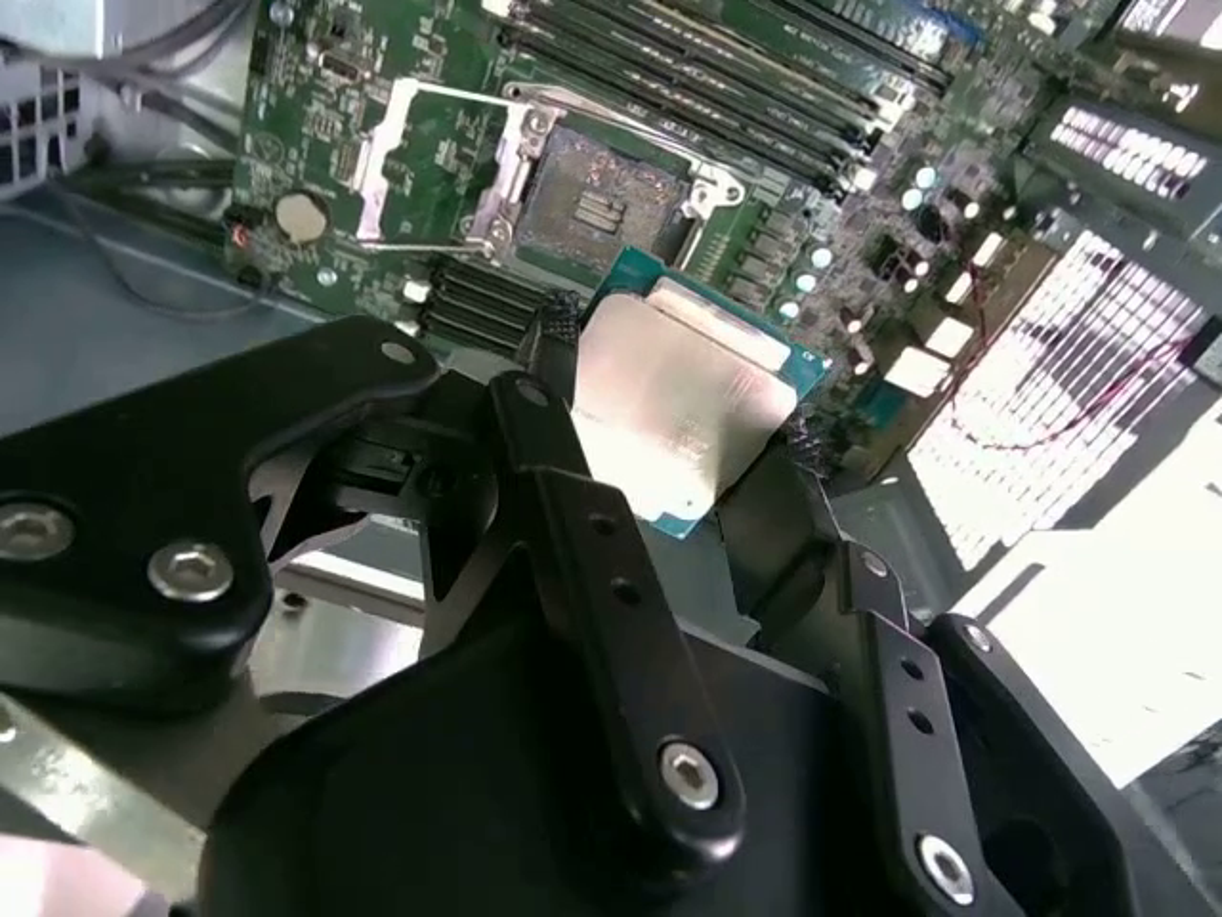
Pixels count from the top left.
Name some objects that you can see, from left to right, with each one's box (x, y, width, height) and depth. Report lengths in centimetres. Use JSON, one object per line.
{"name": "green computer motherboard", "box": [227, 0, 894, 437], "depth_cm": 29.7}
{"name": "black RAM slot", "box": [422, 300, 103, 48], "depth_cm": 33.7}
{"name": "black RAM slot", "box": [426, 317, 90, 40], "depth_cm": 34.2}
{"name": "black RAM slot", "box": [428, 287, 103, 49], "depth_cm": 33.3}
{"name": "black RAM slot", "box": [432, 258, 120, 55], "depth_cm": 33.4}
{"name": "black RAM slot", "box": [433, 275, 113, 52], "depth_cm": 33.6}
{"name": "black RAM slot", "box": [514, 23, 324, 168], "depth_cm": 27.6}
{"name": "black RAM slot", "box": [531, 0, 347, 134], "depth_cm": 28.5}
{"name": "black RAM slot", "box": [537, 10, 324, 147], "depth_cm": 28.9}
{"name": "black RAM slot", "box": [653, 0, 227, 111], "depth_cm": 27.9}

